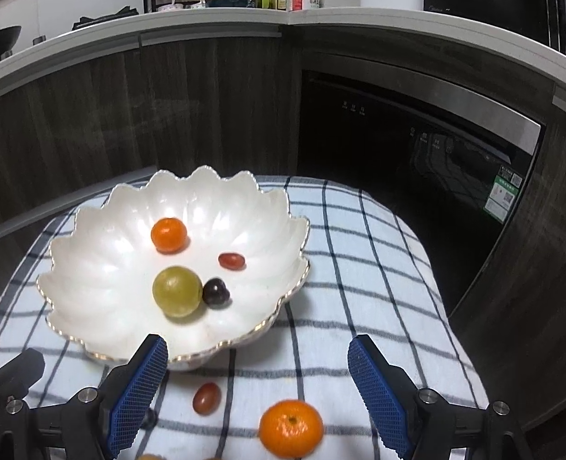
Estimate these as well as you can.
Distance of the surface at (137, 175) from the lens? Tell me briefly. Answer: About 0.633 m.
Distance of the surface at (297, 215) from the lens? Tell me briefly. Answer: About 0.408 m.
Distance of the surface at (396, 119) from the lens? Tell me briefly. Answer: About 0.489 m.
Distance of the surface at (311, 251) from the lens? Tell me briefly. Answer: About 0.347 m.
Distance of the surface at (138, 356) from the lens? Tell me briefly. Answer: About 0.083 m.
Distance of the surface at (225, 275) from the lens? Tell me briefly. Answer: About 0.303 m.
